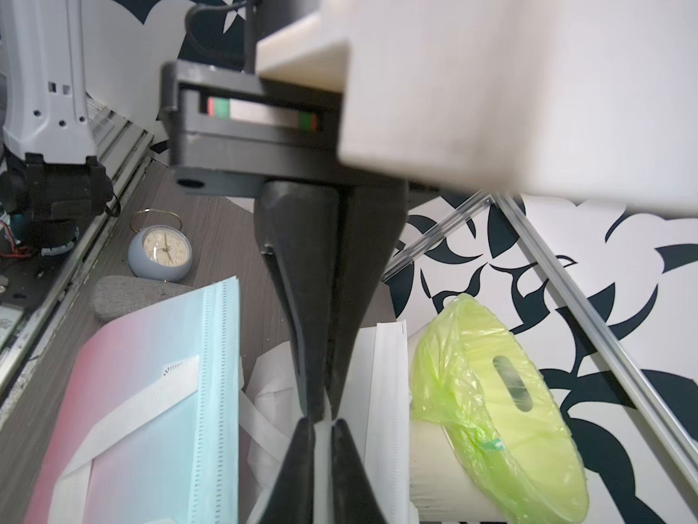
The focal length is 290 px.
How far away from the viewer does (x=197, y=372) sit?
0.715ft

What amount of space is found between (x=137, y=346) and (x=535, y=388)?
1.851 feet

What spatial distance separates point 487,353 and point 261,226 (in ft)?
1.766

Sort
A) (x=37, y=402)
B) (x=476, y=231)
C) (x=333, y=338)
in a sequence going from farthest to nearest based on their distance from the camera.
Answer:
(x=476, y=231), (x=37, y=402), (x=333, y=338)

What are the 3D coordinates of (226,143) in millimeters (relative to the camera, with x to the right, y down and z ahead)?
(-33, -29, 77)

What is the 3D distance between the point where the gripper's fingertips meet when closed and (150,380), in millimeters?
204

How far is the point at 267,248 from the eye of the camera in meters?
0.095

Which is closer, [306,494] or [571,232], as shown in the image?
[306,494]

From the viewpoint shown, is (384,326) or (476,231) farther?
(476,231)

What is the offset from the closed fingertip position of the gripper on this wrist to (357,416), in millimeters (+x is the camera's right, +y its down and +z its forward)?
(12, 90, 193)

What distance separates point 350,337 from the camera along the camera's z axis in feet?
0.332

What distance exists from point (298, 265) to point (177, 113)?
0.050m

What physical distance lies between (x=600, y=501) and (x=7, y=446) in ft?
2.555

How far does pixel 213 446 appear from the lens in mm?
190

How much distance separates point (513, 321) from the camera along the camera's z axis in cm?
67.0

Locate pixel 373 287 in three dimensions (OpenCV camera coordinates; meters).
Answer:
(0.008, 0.008, 0.100)

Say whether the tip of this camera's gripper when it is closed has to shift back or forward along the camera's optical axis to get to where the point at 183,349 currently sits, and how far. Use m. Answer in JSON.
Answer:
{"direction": "forward", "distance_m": 0.134}

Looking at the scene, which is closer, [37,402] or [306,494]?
[306,494]

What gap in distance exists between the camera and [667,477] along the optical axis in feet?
1.448

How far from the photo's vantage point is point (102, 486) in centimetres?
19.3

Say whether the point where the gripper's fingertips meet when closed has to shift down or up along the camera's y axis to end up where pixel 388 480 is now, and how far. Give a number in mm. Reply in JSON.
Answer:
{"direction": "down", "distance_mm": 121}

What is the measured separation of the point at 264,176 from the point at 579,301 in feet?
2.214

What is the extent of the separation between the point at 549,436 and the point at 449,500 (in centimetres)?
21.3

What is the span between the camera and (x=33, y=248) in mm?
346

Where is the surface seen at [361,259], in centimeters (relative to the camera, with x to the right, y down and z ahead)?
(0.4, -0.1, 9.5)

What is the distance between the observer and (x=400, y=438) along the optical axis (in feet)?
0.874

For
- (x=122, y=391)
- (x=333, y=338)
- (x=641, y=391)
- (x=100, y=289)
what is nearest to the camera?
(x=333, y=338)
